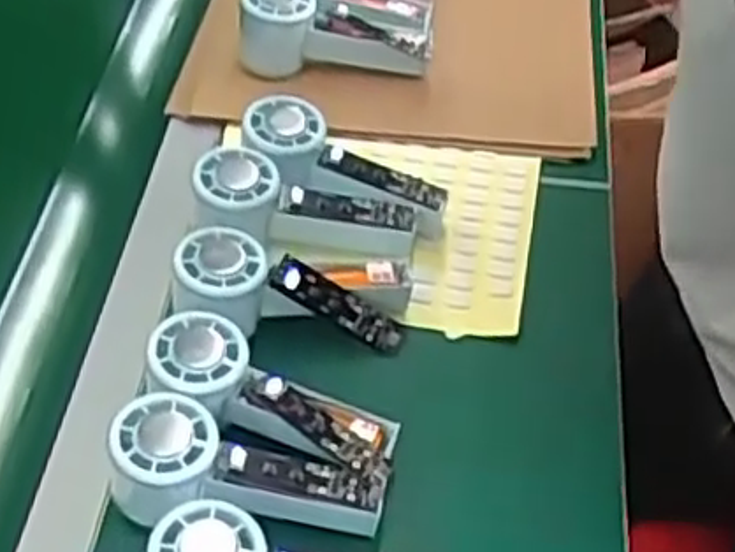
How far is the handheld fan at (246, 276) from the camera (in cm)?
71.9
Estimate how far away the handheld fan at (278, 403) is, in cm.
64.9
